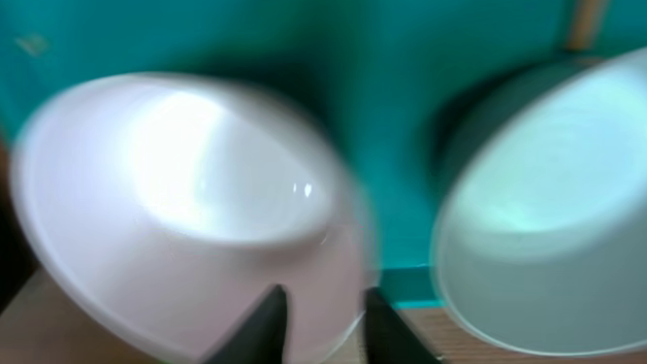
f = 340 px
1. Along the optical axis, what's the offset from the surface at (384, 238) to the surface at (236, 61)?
-3.7 cm
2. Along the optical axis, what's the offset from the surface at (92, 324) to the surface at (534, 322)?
-7.6 cm
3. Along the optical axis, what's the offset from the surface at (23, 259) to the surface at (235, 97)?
-3.7 cm
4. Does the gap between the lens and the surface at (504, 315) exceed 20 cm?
No
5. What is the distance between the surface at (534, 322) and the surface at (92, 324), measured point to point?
25.5 cm
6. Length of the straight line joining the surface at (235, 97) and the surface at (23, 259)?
14.7 cm
